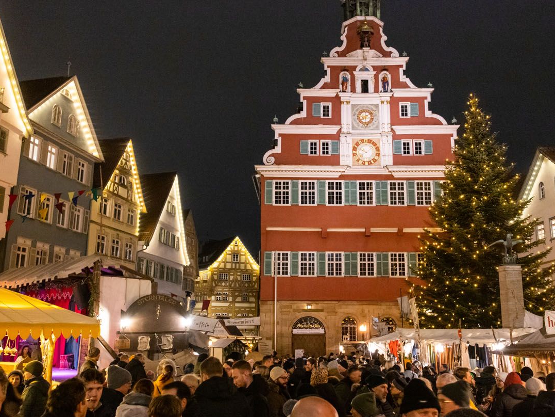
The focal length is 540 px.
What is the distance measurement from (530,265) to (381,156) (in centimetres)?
1266

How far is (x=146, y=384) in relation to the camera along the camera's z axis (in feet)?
17.1

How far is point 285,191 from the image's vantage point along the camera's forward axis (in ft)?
112

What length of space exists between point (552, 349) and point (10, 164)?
20.7m

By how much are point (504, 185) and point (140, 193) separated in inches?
813

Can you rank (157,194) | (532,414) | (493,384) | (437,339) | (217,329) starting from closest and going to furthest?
1. (532,414)
2. (493,384)
3. (437,339)
4. (217,329)
5. (157,194)

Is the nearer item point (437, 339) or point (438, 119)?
point (437, 339)

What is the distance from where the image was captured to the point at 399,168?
110 ft

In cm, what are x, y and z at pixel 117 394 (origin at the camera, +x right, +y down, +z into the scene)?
(-177, 206, 595)

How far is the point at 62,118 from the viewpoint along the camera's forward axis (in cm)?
2642

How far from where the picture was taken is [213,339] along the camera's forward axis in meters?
27.1

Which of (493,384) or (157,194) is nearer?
(493,384)

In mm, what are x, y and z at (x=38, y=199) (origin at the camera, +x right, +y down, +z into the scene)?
(-10679, -400, 24132)

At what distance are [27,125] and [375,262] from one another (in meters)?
20.8

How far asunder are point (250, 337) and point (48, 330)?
84.1ft

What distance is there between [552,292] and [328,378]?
18804 mm

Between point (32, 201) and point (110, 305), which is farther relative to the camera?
point (32, 201)

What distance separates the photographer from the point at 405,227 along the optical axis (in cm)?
3338

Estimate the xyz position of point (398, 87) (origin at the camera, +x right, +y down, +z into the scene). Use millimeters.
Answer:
(7943, -7913, 35134)

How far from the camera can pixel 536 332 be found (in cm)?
1147

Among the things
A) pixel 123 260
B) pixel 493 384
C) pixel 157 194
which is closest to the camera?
pixel 493 384

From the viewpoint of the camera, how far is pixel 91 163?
94.4 ft

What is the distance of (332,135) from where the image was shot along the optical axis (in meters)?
34.5
